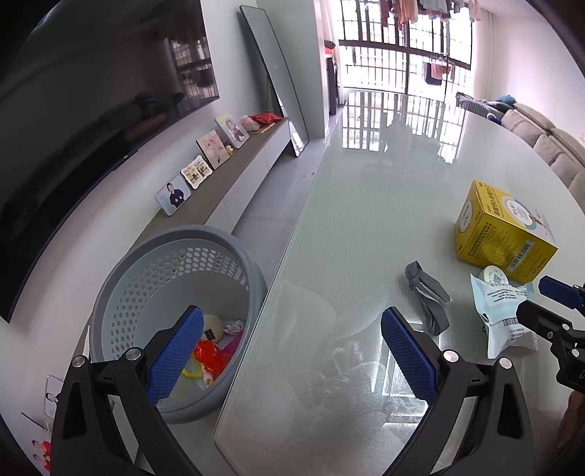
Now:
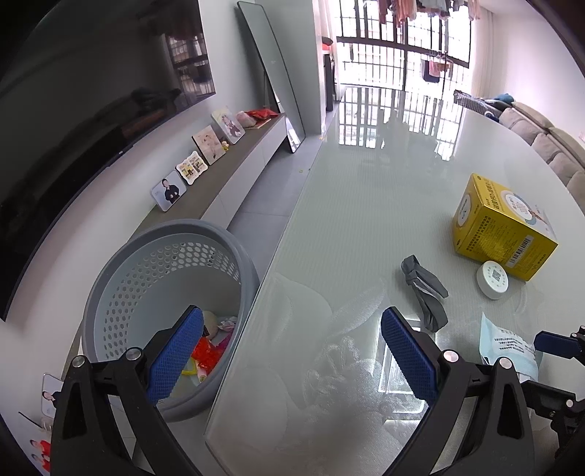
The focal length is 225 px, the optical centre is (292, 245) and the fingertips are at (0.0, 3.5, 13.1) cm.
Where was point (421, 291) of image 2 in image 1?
[424, 296]
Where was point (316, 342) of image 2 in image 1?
[321, 345]
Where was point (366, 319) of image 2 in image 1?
[370, 324]
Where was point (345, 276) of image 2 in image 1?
[349, 282]
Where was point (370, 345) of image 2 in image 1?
[374, 347]
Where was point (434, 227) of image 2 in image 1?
[437, 233]
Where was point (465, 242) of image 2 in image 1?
[467, 248]
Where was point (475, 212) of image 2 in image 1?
[477, 218]
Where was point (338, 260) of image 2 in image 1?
[343, 266]
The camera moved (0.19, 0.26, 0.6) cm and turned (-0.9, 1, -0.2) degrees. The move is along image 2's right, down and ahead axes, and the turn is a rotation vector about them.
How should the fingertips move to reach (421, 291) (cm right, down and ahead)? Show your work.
Same point in image 1: (424, 296)
Lens distortion: too large to triangulate
Depth ≈ 15.5 cm
Right of the camera ≈ 10.3 cm
Down from the camera ≈ 3.7 cm
From the fingertips = (right, down, depth) - fingertips = (10.3, 3.7, 15.5) - (0.0, 3.5, 13.1) = (10.3, 0.2, 2.4) cm
Between the fingers? no
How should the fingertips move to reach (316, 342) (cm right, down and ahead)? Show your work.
Same point in image 1: (321, 345)
Lens distortion: small
Corrected for the turn = (321, 345) rotated by (0.9, -1, 0.2) degrees = (316, 341)
Parallax in y = 341 - 342 = -1 px, too small to triangulate
Depth ≈ 15.3 cm
Right of the camera ≈ 1.8 cm
Down from the camera ≈ 7.1 cm
From the fingertips = (right, down, depth) - fingertips = (1.8, 7.1, 15.3) - (0.0, 3.5, 13.1) = (1.8, 3.6, 2.2) cm
Between the fingers? no
